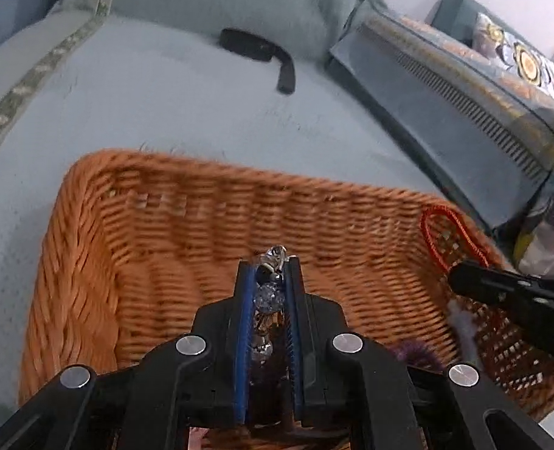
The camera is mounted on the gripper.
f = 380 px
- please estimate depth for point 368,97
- It's roughly 818 millimeters from the lens.
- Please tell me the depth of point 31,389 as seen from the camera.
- 89 millimeters from the camera.
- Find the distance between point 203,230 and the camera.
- It's about 228 millimeters away.
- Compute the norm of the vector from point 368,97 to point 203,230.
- 709 millimeters
